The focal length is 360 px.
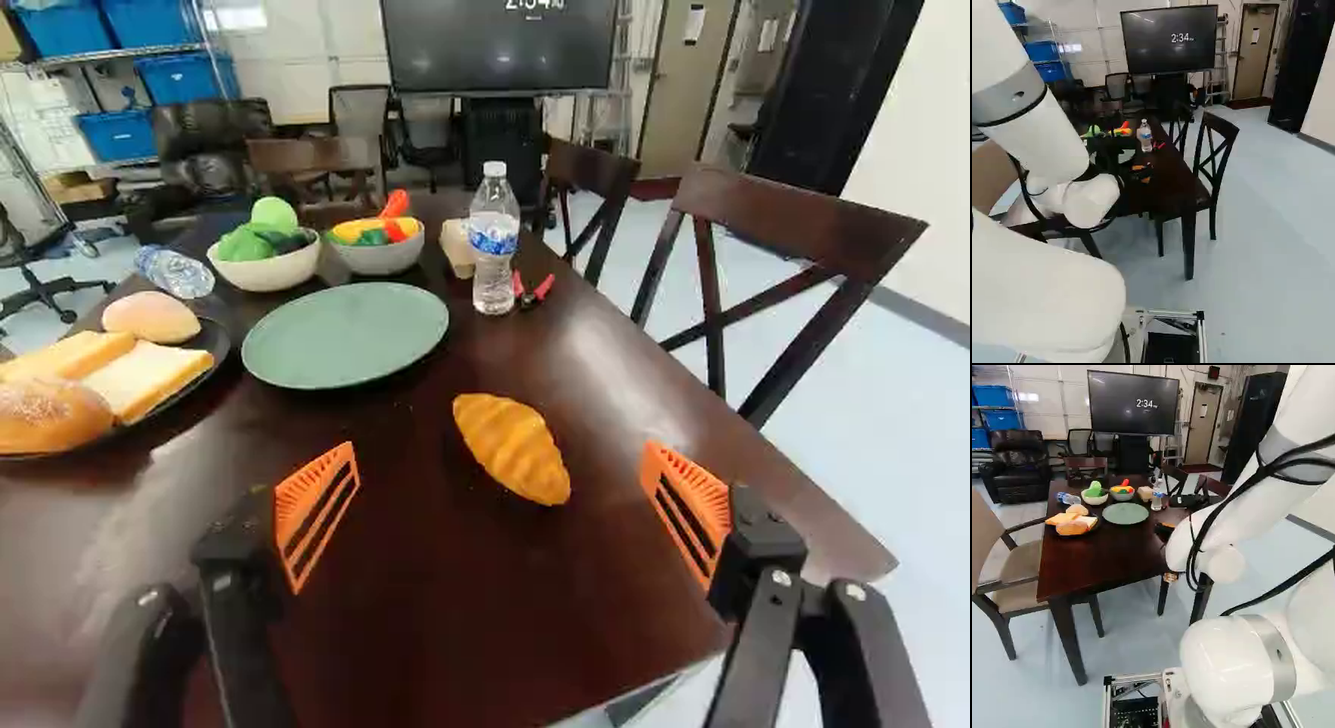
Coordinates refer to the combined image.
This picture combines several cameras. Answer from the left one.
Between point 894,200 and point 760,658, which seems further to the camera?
point 894,200

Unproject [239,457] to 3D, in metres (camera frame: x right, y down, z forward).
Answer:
(-0.241, 0.072, 0.331)

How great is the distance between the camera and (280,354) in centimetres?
44.6

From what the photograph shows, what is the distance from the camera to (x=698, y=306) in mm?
2038

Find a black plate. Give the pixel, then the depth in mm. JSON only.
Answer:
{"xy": [221, 346], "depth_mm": 459}

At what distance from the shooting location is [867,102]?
1919 mm

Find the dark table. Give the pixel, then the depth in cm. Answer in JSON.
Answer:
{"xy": [408, 591], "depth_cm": 24.0}

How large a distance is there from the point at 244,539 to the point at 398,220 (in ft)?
2.137

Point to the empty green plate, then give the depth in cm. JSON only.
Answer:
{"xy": [347, 334], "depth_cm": 48.6}

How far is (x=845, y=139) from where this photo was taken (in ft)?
6.710

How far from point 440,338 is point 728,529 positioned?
37.7cm

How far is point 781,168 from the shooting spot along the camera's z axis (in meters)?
2.467

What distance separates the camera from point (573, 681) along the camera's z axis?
7.94 inches

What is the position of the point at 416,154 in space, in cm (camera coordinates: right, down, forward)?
(-72.6, -193.7, 309.4)

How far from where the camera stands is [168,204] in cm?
218.8

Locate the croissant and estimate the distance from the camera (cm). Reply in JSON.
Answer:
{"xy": [512, 451], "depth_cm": 28.6}

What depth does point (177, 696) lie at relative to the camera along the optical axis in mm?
94

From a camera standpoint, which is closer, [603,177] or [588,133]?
[603,177]

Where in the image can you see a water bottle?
(494,242)

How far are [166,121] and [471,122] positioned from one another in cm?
195.6

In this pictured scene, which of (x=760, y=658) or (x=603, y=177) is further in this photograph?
(x=603, y=177)

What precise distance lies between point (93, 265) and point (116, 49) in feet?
4.933
